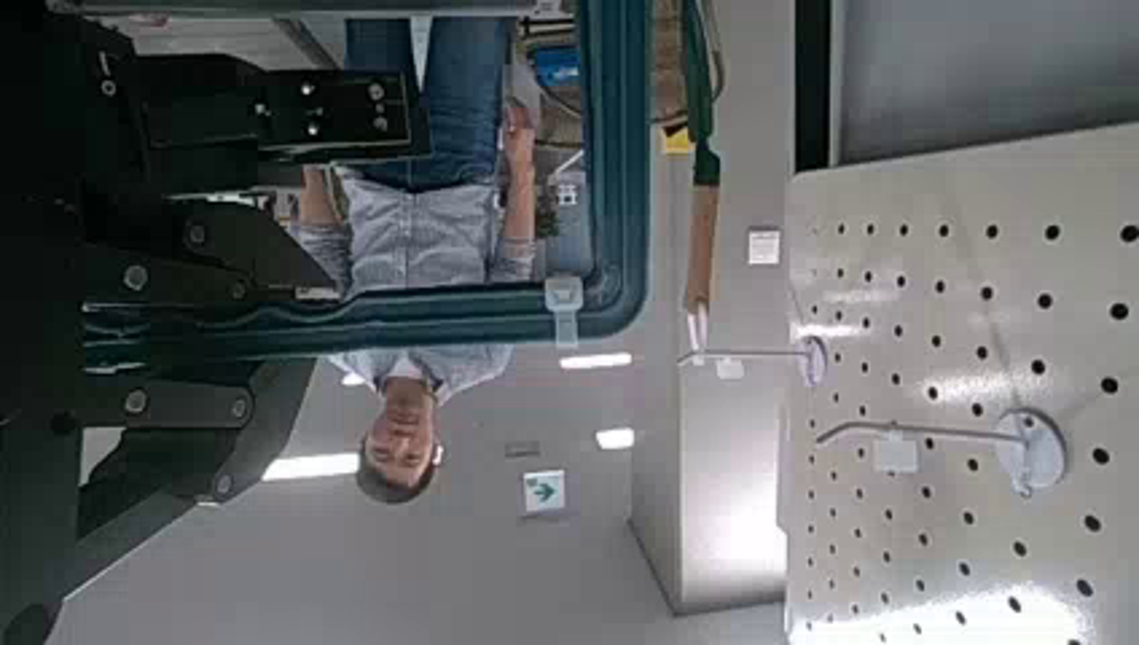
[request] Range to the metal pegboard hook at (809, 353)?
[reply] 42.7 centimeters from the camera.
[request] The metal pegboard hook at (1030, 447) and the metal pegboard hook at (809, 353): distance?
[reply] Approximately 17.8 centimeters.
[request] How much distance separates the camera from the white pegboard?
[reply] Its depth is about 28.4 centimeters.
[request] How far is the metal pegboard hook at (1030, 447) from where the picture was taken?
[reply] 25.4 centimeters.
